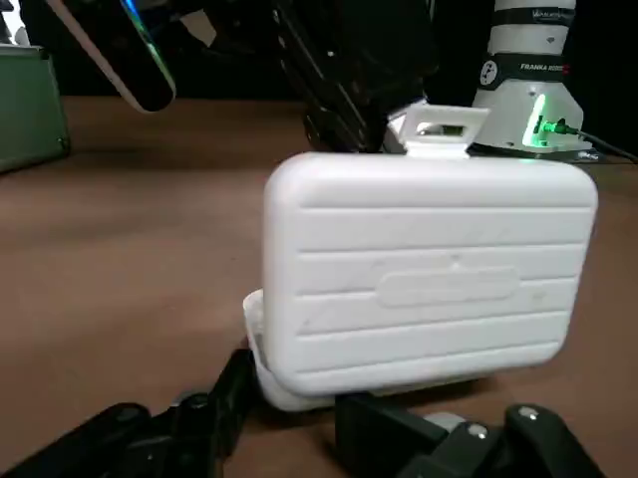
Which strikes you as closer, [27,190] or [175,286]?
[175,286]

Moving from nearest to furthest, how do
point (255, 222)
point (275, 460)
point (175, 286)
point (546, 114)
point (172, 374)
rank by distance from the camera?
point (275, 460) < point (172, 374) < point (175, 286) < point (255, 222) < point (546, 114)

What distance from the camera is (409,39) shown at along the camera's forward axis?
118mm

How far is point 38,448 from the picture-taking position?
13.1 centimetres

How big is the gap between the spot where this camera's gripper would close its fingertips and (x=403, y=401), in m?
0.044

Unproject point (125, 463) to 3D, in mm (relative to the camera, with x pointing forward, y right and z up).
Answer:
(96, -49, -55)

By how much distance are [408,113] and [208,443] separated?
10.7cm

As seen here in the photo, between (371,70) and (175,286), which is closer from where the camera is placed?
(371,70)

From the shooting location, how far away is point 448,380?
0.129 metres

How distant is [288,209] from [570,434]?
3.38 inches

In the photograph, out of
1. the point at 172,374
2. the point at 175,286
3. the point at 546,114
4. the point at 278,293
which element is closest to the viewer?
the point at 278,293

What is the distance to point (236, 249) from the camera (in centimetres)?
27.4

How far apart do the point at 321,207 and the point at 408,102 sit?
0.174 ft

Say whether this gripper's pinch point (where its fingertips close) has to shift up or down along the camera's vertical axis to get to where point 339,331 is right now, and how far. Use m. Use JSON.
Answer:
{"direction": "up", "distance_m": 0.026}

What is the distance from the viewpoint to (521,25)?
562 mm

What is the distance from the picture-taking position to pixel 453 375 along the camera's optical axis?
12.3 cm

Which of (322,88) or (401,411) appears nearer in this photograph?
(401,411)

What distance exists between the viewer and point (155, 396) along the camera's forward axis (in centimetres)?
15.4

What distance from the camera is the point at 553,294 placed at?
123mm

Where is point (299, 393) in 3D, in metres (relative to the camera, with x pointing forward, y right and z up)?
(0.112, -0.006, -0.044)

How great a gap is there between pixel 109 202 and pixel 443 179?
326 mm

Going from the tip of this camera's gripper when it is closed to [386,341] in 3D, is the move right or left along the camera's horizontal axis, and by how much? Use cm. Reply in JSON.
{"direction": "right", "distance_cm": 2.7}

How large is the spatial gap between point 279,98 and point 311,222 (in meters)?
1.148

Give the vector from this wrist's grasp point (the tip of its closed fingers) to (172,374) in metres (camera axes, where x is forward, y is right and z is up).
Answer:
(0.009, -0.055, -0.005)

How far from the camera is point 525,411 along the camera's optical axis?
0.098 metres

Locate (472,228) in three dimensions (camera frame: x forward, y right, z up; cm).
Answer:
(10.9, 4.3, 0.5)

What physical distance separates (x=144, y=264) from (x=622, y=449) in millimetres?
257
